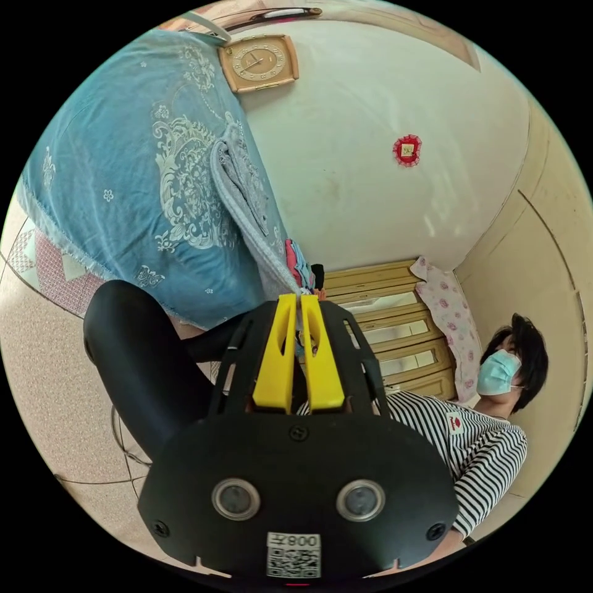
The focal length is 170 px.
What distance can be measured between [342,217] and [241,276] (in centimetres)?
138.2

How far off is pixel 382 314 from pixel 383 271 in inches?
23.95

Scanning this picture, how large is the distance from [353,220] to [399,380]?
1.784 meters

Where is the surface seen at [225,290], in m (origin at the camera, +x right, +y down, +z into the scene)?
(-0.224, -0.032, 0.496)

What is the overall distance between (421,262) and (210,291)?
257.6 centimetres

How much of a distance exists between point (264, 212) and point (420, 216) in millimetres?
1662

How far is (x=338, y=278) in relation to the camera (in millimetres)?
2256

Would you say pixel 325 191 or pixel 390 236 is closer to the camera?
pixel 325 191

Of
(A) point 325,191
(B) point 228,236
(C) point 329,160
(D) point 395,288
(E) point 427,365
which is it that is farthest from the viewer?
(D) point 395,288

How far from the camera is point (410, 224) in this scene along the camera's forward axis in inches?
62.90

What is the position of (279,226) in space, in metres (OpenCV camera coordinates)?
(-0.162, -0.613, 1.350)

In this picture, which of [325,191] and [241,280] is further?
[325,191]

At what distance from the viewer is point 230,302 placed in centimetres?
56.7

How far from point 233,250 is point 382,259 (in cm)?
219.1

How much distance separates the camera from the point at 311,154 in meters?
0.972

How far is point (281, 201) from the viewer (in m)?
1.331

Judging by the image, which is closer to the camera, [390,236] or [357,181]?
[357,181]

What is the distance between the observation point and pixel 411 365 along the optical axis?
165.2 centimetres

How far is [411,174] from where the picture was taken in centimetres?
105.9

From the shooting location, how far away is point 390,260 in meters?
2.214

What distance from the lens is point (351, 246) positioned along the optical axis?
193.1 centimetres

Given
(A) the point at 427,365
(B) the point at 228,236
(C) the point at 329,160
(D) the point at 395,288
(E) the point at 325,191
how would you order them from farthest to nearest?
(D) the point at 395,288 → (A) the point at 427,365 → (E) the point at 325,191 → (C) the point at 329,160 → (B) the point at 228,236

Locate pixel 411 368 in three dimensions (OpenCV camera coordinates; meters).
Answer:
(1.286, 0.773, 1.639)
